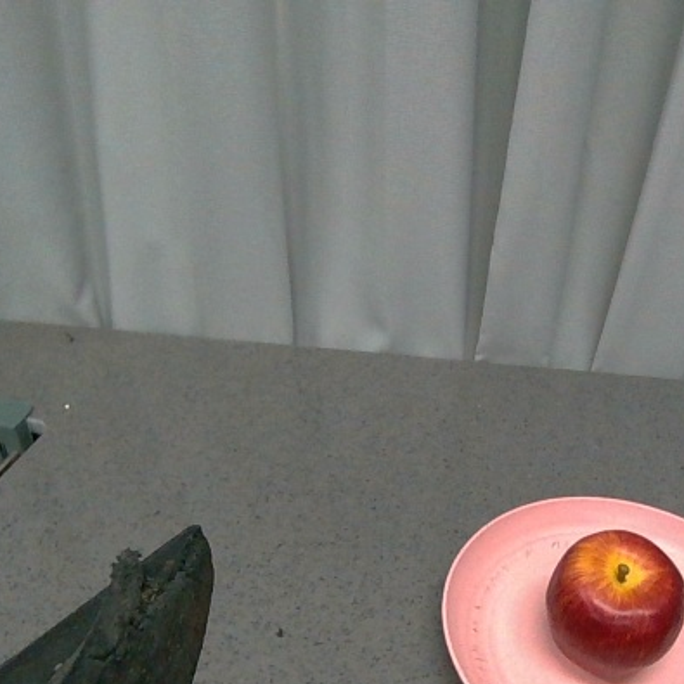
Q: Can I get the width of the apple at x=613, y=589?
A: 76 millimetres
